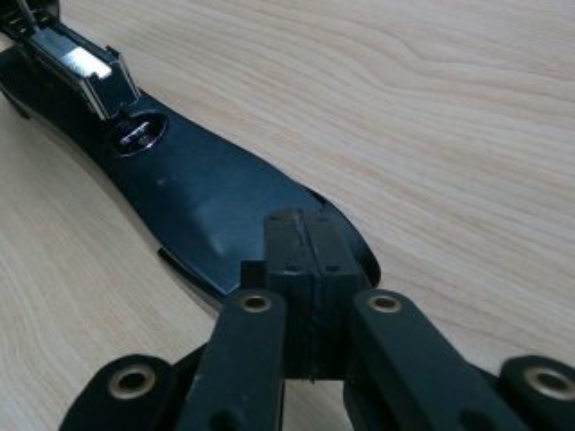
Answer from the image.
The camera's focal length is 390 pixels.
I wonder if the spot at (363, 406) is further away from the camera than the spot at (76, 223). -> No.
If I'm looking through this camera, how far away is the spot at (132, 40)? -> 23.6 centimetres.
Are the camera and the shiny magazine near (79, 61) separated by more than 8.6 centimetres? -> Yes.
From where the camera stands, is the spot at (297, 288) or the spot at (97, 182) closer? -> The spot at (297, 288).
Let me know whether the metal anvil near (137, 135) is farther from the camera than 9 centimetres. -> Yes.
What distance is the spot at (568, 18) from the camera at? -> 19.4 centimetres.
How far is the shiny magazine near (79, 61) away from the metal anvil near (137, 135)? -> 3.4 centimetres.
